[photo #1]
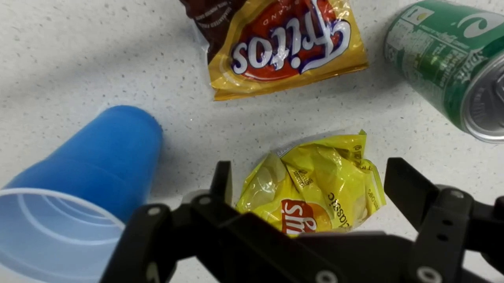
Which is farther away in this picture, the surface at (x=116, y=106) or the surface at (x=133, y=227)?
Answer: surface at (x=116, y=106)
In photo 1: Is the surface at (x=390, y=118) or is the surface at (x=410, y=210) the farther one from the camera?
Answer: surface at (x=390, y=118)
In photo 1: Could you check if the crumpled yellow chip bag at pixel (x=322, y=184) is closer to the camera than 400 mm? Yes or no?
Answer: yes
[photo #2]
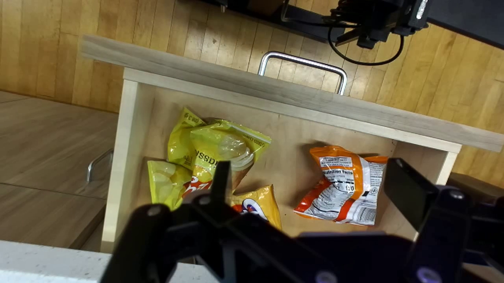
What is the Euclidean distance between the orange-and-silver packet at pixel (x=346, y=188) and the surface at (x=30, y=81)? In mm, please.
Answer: 1104
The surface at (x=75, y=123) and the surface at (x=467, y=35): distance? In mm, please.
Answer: 838
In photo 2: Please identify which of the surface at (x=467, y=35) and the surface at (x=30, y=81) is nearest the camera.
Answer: surface at (x=467, y=35)
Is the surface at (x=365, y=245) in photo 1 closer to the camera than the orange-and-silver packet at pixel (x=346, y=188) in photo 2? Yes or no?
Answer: yes
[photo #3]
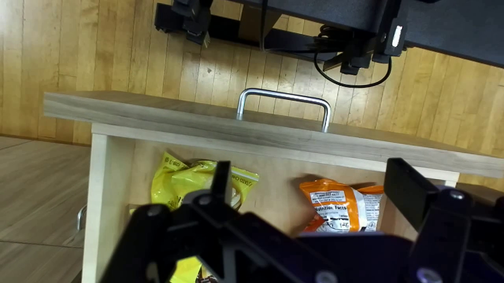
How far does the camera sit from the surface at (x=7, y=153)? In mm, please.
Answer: 769
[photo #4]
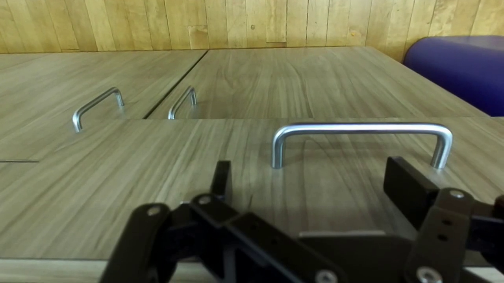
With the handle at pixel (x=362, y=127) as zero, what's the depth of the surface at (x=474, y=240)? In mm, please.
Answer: -61
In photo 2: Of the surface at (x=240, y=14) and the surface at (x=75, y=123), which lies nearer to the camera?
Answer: surface at (x=75, y=123)
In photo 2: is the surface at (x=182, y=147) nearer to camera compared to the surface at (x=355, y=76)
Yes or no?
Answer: yes
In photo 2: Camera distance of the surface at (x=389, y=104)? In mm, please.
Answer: 1143
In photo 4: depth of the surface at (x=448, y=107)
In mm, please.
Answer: 380
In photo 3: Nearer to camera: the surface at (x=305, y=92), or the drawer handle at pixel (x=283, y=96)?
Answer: drawer handle at pixel (x=283, y=96)
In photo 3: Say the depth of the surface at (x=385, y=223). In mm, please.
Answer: 390
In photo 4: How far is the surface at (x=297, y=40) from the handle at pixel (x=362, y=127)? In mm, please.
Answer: 731
